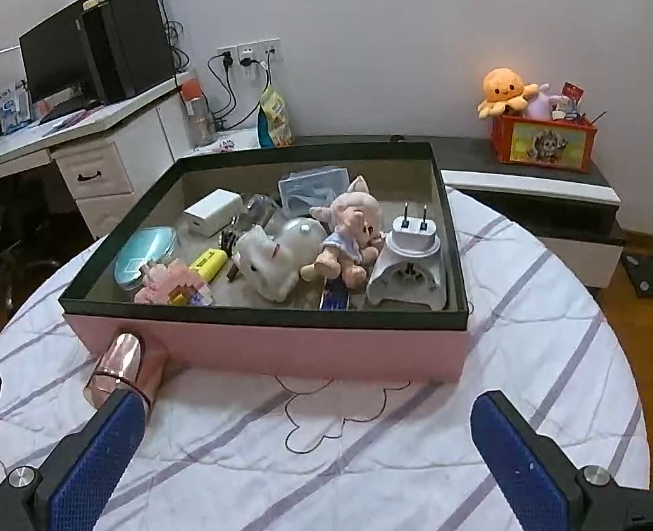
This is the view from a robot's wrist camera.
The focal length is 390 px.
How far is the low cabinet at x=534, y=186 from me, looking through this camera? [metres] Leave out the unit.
1.004
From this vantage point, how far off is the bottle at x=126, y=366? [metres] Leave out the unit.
0.221
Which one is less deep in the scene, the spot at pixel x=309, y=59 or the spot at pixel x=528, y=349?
spot at pixel x=528, y=349
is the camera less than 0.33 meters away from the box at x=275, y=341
yep
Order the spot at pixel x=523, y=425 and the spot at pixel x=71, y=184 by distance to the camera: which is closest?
spot at pixel x=523, y=425
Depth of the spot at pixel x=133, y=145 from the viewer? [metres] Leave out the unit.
1.093
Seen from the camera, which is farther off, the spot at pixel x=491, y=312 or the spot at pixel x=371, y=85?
spot at pixel x=371, y=85
